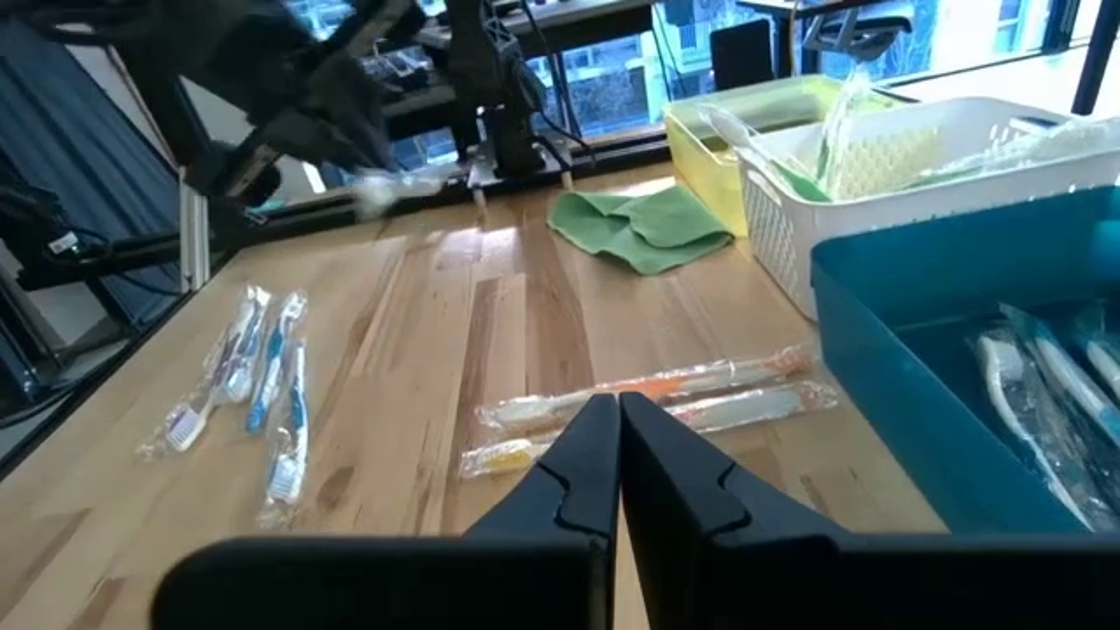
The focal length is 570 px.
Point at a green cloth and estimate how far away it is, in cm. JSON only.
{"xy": [655, 230], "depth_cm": 50.2}
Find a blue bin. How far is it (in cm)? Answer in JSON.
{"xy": [916, 280], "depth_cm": 32.6}
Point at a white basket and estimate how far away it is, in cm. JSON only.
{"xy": [912, 139], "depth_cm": 43.2}
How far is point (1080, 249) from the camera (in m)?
0.318
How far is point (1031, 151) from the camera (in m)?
0.311
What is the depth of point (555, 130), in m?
0.714
